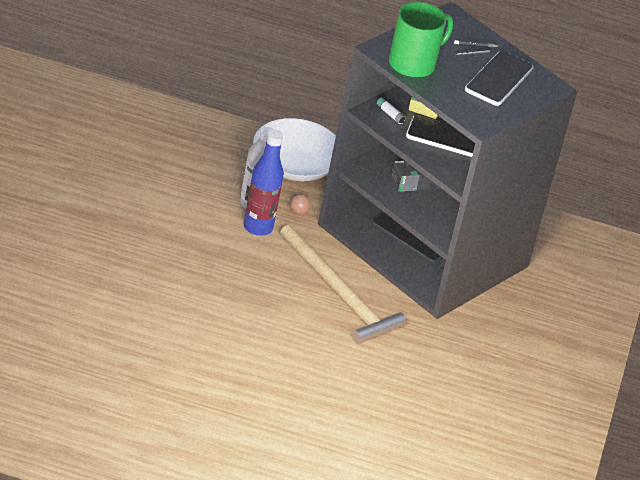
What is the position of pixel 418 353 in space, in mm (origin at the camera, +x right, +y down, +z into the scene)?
(185, 213, 4796)

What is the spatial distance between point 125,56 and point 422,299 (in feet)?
6.084

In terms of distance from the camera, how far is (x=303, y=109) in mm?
6461

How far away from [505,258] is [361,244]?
0.283 metres

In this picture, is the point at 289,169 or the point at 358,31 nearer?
the point at 289,169

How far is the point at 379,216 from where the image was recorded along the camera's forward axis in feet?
16.558

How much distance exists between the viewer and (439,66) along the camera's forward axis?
4.743 m

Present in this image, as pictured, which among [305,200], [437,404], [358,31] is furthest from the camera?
[358,31]

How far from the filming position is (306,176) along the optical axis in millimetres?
5064

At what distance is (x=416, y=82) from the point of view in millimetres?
4695

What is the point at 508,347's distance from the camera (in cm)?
484.8

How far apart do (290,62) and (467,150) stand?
6.146 ft

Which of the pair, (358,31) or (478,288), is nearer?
(478,288)

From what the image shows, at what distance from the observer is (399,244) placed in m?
5.005

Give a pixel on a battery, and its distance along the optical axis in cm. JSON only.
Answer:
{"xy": [391, 110], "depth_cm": 482.8}

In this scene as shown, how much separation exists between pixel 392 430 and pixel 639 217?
6.169 ft

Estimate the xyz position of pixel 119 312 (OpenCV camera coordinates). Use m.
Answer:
(-0.373, 0.135, 4.753)

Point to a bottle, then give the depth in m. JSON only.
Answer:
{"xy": [265, 188], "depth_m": 4.901}

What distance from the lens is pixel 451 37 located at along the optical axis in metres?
4.819
